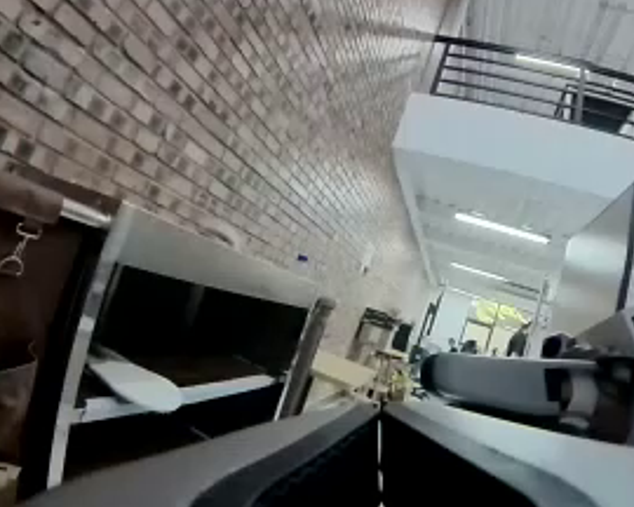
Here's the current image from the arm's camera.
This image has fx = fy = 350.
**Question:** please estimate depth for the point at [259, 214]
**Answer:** The depth of the point at [259, 214] is 1.61m.

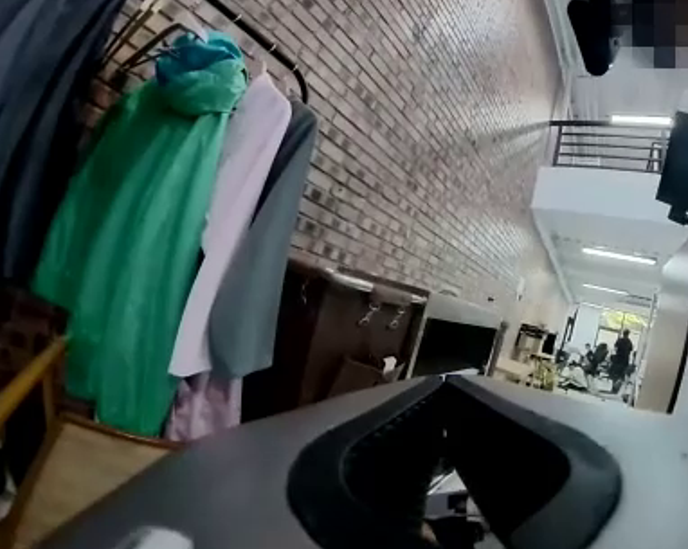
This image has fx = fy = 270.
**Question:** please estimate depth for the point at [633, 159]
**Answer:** The depth of the point at [633, 159] is 1.82m.

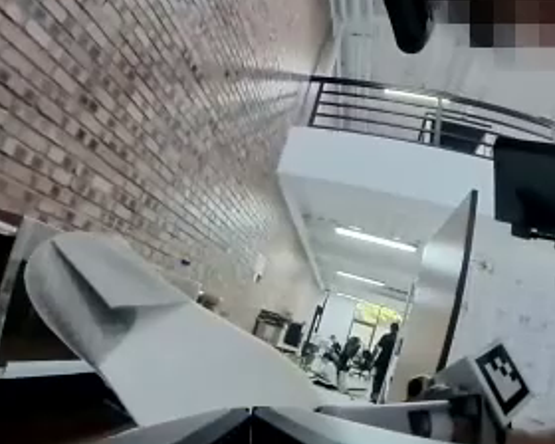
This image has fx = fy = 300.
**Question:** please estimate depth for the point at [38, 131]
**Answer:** The depth of the point at [38, 131] is 0.84m.

